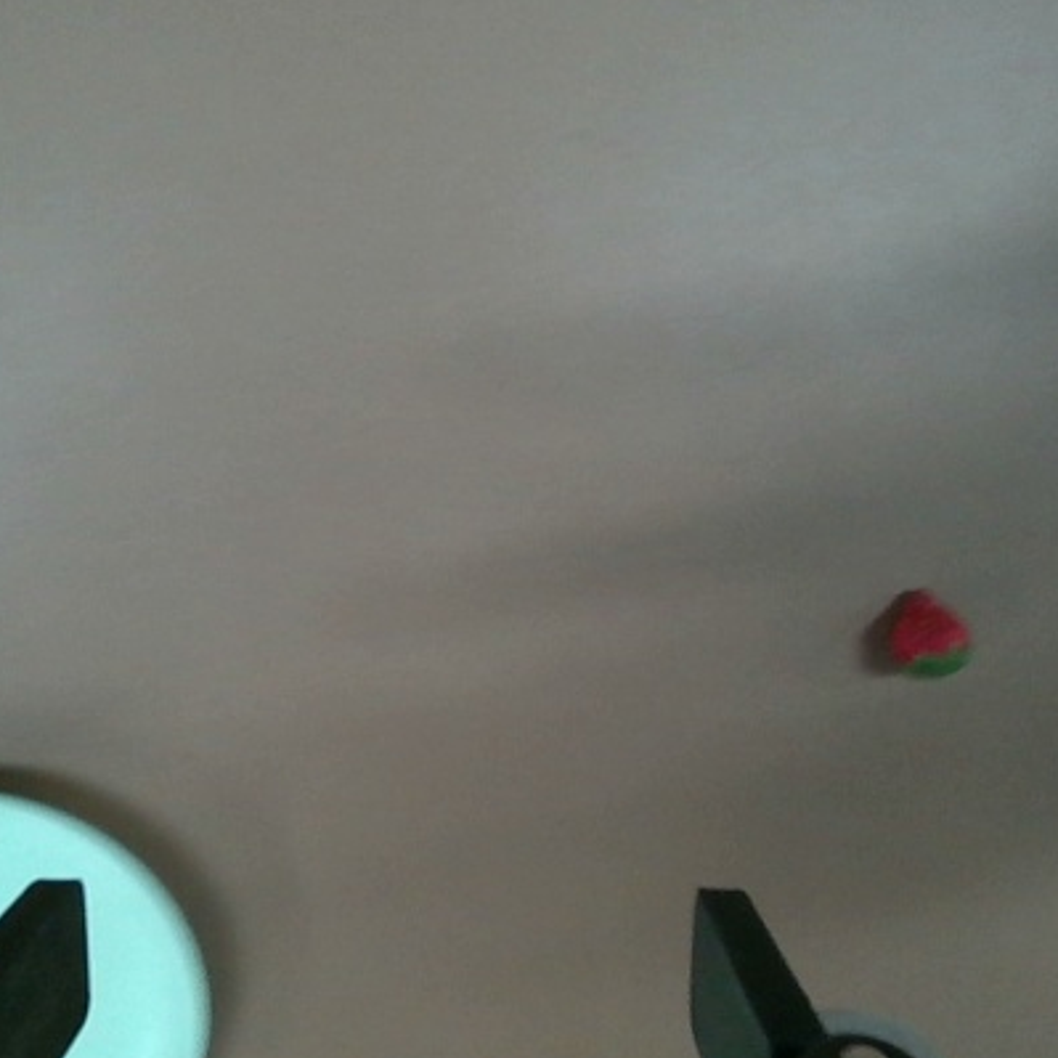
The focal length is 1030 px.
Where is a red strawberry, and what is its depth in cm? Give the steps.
Position in the image: (929, 637)
Endpoints: (929, 592), (929, 677)
Apparent size = 677 − 592 = 85 px
Real size ≈ 3.6 cm
Depth = focal length × real size / apparent size = 1030 × 3.6 / 85 = 43.6 cm
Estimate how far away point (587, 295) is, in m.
0.403
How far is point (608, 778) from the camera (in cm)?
44.6
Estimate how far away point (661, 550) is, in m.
0.429
